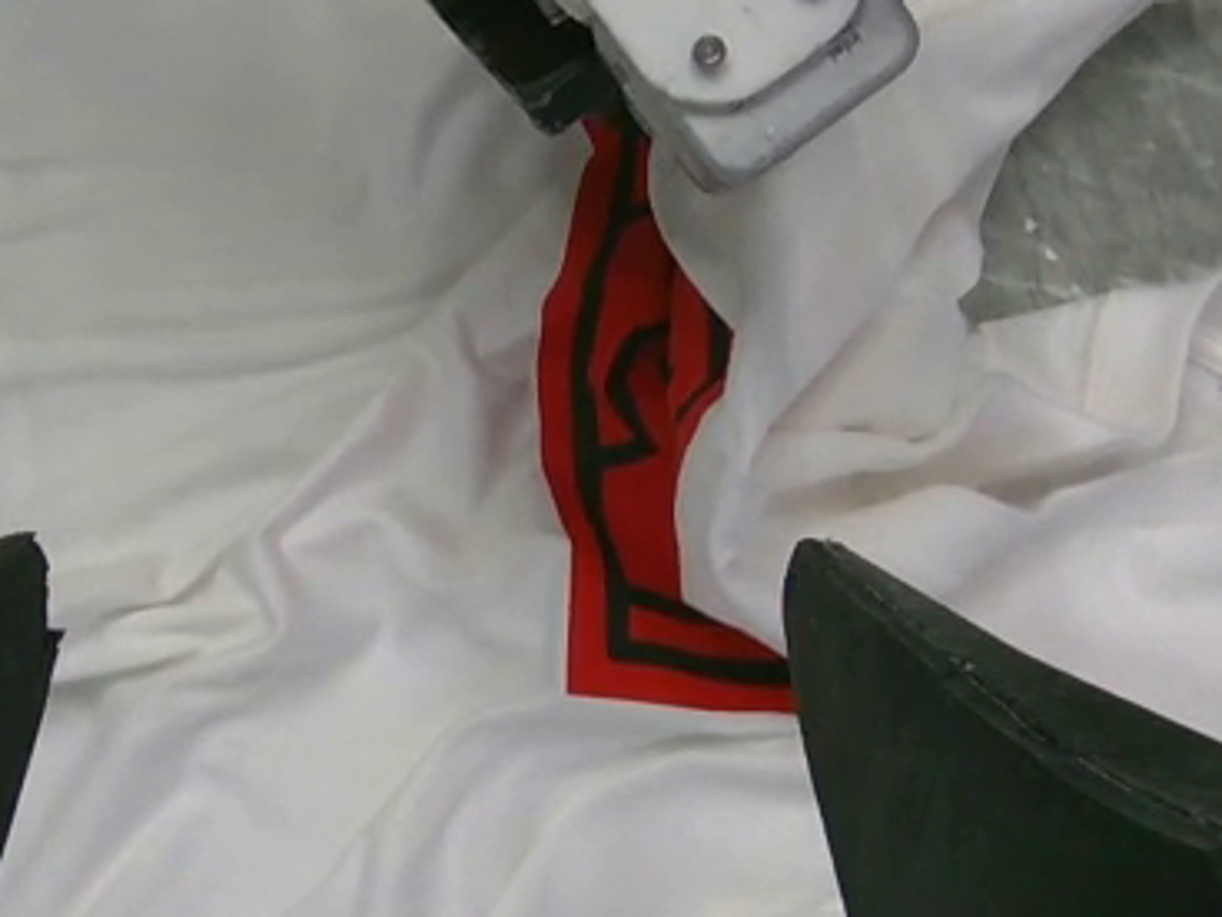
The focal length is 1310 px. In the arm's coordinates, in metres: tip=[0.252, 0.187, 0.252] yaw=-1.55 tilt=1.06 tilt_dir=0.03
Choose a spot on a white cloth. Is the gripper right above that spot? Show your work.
White cloth: pixel (204, 234)
Spot straight below the gripper: (470, 621)
Offset right in the picture ≈ -0.084 m
Offset up in the picture ≈ 0.120 m
Picture right, in the arm's axes = (cos(yaw), sin(yaw)) = (cos(-1.55), sin(-1.55)) = (0.021, -1.000)
Picture up, in the arm's axes = (-sin(yaw), cos(yaw)) = (1.000, 0.021)
Move = offset right × picture right + offset up × picture up = -0.084 × (0.021, -1.000) + 0.120 × (1.000, 0.021) = (0.118, 0.087) m
Target = tip + move = (0.252, 0.187) + (0.118, 0.087) = (0.370, 0.274) m
Distance to move = √(0.118² + 0.087²) = 0.147 m
Lined up (within 0.02 m)? 0.147 ≥ 0.02, so no
